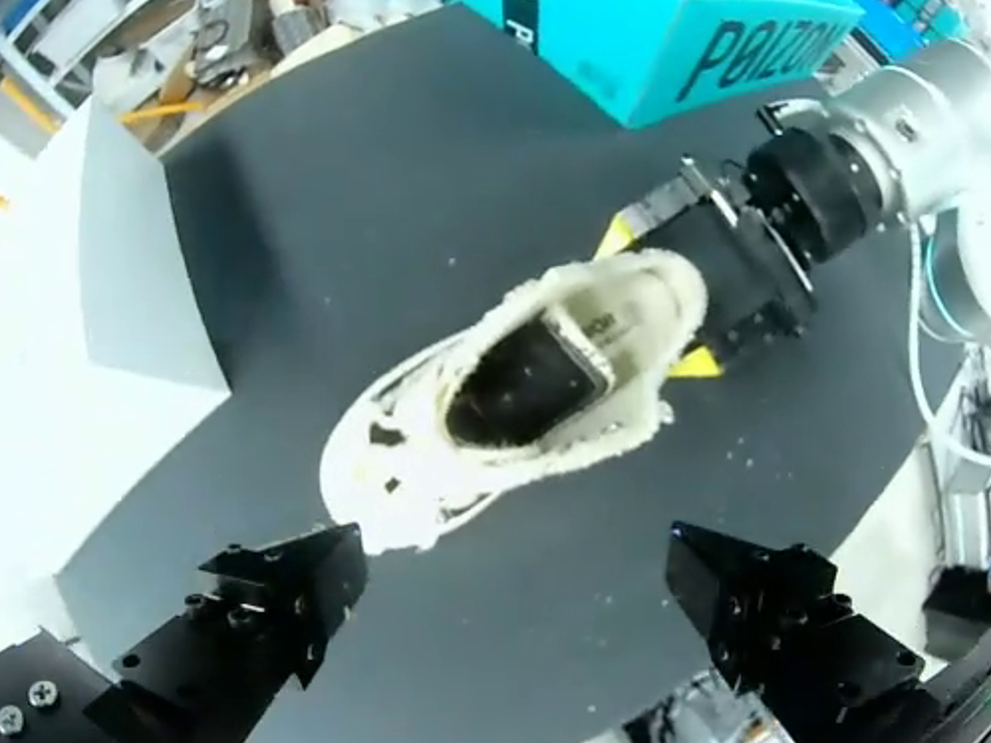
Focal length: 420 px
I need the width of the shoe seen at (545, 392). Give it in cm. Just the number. 7.3
